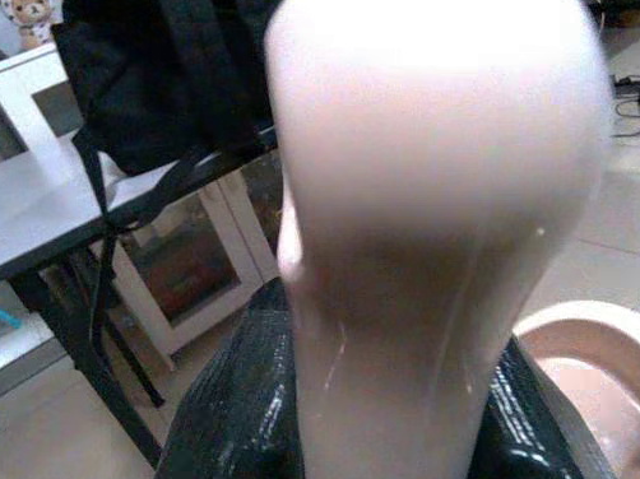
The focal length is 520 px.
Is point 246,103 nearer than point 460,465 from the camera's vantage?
No

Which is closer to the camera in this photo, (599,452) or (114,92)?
(599,452)

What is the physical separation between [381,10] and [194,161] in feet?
1.687

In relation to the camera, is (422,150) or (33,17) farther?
(33,17)

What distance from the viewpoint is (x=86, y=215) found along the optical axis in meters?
0.523

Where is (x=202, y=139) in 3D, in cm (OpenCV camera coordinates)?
(-12.1, -10.2, 53.4)

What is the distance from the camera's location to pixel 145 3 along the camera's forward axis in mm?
471

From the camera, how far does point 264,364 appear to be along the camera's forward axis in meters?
0.063

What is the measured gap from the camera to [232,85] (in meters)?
0.467

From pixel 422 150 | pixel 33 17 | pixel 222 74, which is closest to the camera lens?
pixel 422 150

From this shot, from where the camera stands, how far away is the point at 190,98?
1.673 feet

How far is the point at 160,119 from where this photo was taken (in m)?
0.536

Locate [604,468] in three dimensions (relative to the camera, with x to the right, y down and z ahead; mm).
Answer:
(32, 26, 57)

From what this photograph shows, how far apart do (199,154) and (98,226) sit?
0.405 feet

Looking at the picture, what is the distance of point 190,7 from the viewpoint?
16.99 inches

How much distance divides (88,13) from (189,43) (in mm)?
143

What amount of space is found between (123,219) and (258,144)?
0.155 meters

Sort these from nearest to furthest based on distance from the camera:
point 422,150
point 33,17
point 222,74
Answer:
point 422,150, point 222,74, point 33,17

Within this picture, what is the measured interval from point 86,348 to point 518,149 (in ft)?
2.078

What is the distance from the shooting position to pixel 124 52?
0.512 meters

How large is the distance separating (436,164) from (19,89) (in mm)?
1133

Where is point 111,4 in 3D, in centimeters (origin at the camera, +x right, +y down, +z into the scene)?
(-19.6, -22.0, 48.6)

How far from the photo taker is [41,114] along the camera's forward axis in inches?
39.43
